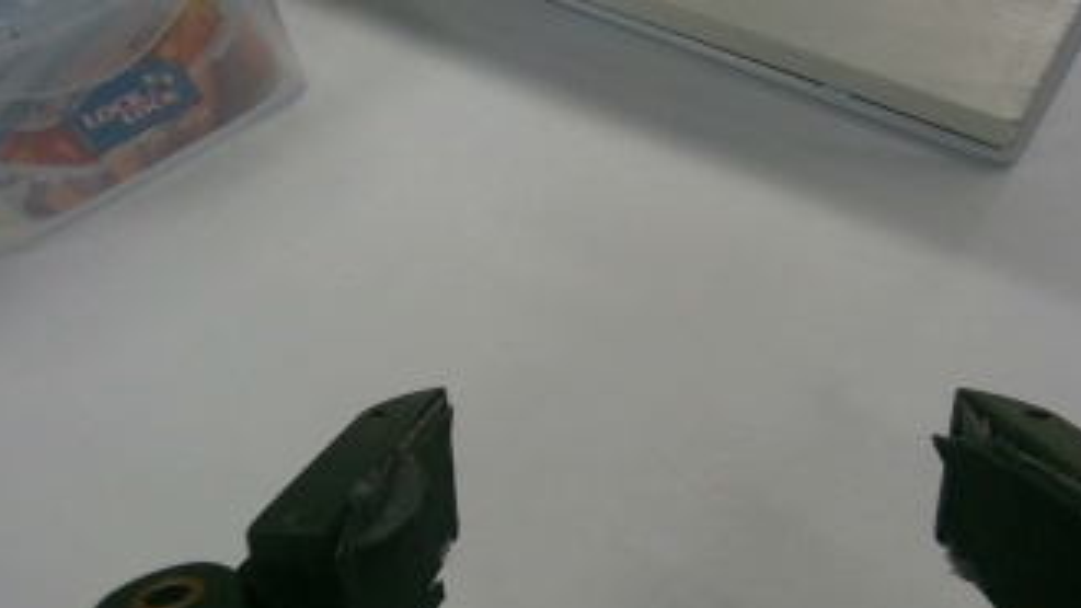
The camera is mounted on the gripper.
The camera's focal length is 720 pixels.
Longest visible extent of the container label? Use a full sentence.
Lengthwise, the container label comes in at around 0.034 m.

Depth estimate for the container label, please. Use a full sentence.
The picture puts the container label at a depth of 0.214 m.

